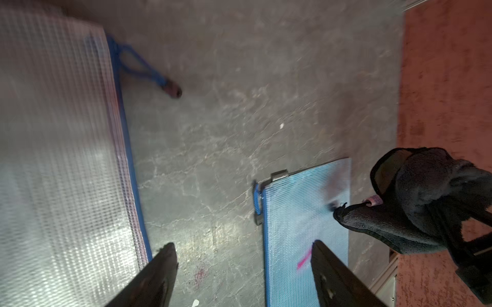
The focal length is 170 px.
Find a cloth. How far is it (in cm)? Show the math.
Pixel: (419, 178)
Endpoints: (393, 249), (441, 148)
Size in the image = sqrt((441 - 393)^2 + (249 - 148)^2) = 112 px
Actual size ≈ 14.8 cm
Depth = focal length * actual size / size in the image = 170 * 14.8 / 112 = 22.5 cm
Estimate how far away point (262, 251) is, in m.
0.25
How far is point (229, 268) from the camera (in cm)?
22.7
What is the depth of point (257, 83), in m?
0.23
